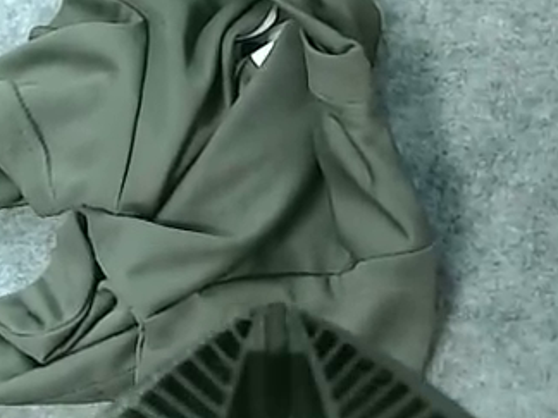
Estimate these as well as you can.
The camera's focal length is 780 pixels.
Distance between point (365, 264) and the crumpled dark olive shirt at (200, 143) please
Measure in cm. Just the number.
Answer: 7.6
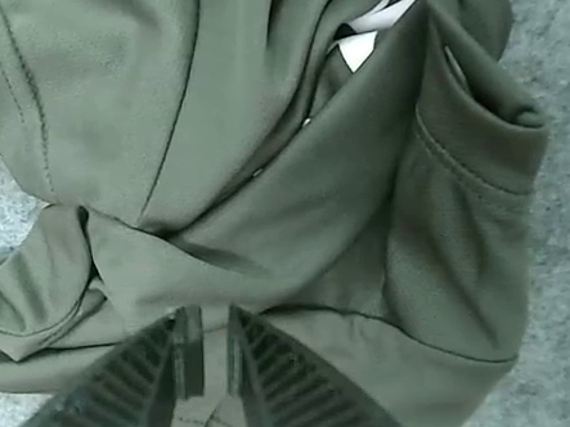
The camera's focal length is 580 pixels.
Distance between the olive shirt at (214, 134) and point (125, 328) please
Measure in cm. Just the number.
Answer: 7.0
